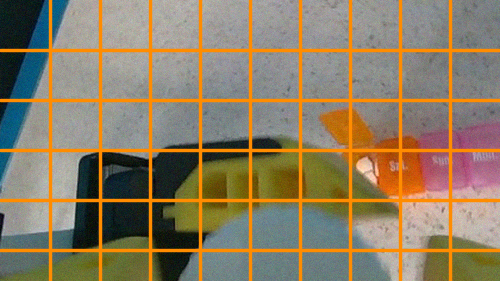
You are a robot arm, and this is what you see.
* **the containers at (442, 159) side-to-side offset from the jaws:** Right: 4 inches
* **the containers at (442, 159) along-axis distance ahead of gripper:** 7 inches
